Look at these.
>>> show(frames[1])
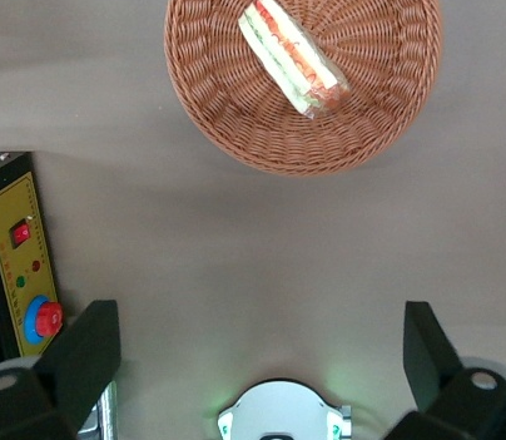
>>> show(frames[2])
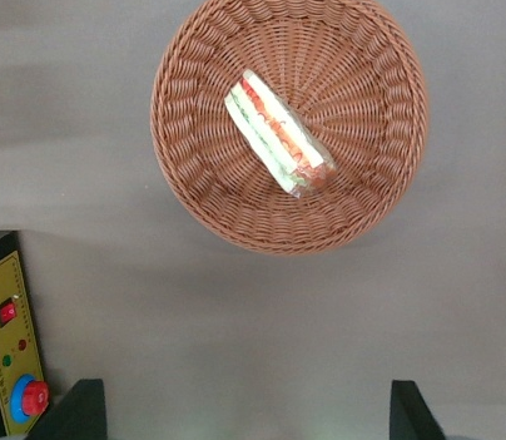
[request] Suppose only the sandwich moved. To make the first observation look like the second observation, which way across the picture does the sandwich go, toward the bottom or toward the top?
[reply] Toward the bottom
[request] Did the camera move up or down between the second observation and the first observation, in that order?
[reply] Down
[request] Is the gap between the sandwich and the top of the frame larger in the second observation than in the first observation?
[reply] Yes
